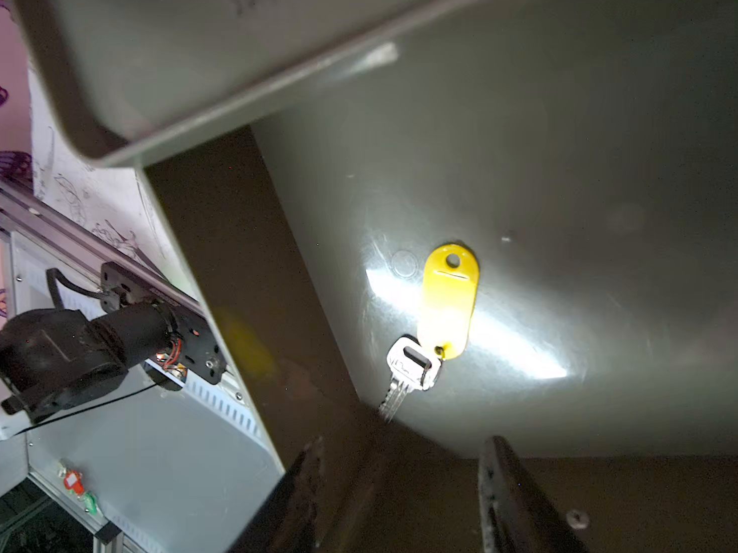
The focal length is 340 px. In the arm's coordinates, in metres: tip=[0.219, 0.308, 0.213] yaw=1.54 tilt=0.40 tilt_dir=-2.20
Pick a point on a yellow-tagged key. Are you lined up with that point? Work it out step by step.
Yellow-tagged key: at (451, 272)
Spot straight below the gripper: (450, 357)
Offset right in the image ≈ 0.000 m
Offset up in the image ≈ 0.037 m
Image right, in the arm's axes = (cos(yaw), sin(yaw)) = (cos(1.54), sin(1.54)) = (0.031, 1.000)
Image up, in the arm's axes = (-sin(yaw), cos(yaw)) = (-1.000, 0.031)
Move = offset right * image right + offset up * image up = 0.000 * (0.031, 1.000) + 0.037 * (-1.000, 0.031) = (-0.037, 0.001) m
Target = tip + move = (0.219, 0.308) + (-0.037, 0.001) = (0.182, 0.309) m
Distance to move = sqrt((-0.037)^2 + 0.001^2) = 0.037 m
Lined up (within 0.02 m)? 0.037 >= 0.02, so no
